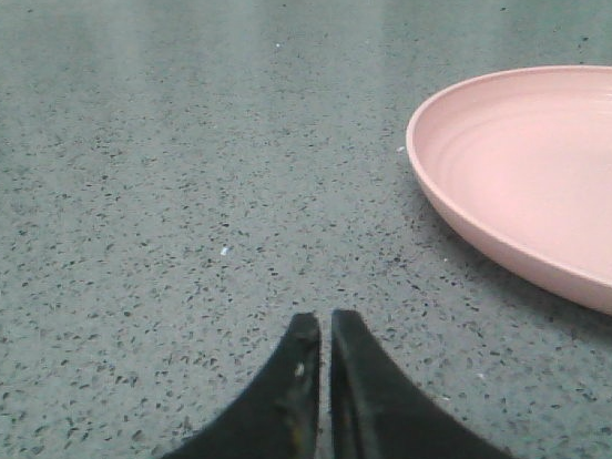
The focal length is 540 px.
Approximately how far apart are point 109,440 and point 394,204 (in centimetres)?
14.7

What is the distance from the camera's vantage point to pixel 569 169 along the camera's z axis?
0.259m

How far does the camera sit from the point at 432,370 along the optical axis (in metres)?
0.167

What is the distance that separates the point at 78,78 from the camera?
0.381 m

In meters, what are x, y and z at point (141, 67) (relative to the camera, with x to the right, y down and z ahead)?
(-0.119, -0.117, 0.399)

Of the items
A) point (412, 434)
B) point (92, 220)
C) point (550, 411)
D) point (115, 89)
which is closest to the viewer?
point (412, 434)

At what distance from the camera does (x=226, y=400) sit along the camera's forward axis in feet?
0.524

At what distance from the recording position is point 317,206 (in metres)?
0.243

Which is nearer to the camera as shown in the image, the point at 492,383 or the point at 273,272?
the point at 492,383

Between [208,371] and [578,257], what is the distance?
0.141 m

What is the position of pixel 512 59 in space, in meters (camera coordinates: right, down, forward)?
(0.156, -0.128, 0.408)

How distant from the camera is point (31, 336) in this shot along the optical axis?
18.2 cm

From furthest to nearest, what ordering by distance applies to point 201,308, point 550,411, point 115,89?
point 115,89 → point 201,308 → point 550,411

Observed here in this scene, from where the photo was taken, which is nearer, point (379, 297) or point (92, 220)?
point (379, 297)

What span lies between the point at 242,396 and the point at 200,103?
28.8 centimetres

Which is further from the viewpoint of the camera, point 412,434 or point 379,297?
point 379,297

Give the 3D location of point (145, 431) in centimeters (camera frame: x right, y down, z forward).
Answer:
(-4.3, 5.5, 15.2)

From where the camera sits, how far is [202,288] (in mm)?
199

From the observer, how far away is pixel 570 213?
23.0cm

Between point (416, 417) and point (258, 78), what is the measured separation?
1.110 ft

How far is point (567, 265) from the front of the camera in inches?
6.42

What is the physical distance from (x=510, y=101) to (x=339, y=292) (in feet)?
0.555

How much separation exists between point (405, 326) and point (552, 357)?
4.6 centimetres
